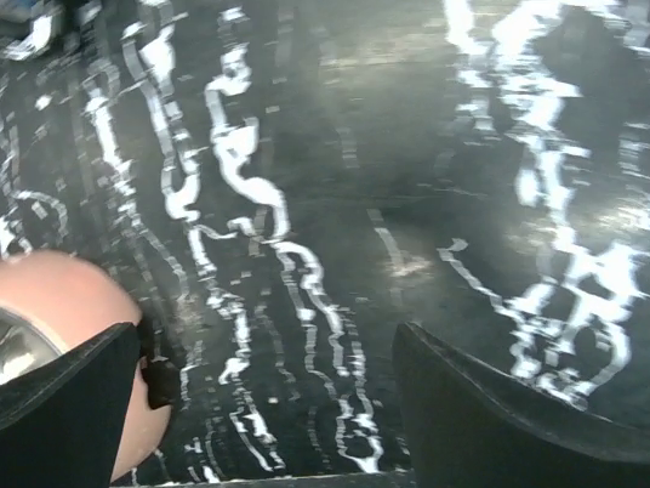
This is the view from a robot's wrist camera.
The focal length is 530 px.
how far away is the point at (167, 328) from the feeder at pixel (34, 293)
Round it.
8 centimeters or so.
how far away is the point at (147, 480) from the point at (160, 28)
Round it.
29 centimeters or so.
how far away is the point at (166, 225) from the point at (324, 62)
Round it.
12 centimeters or so.
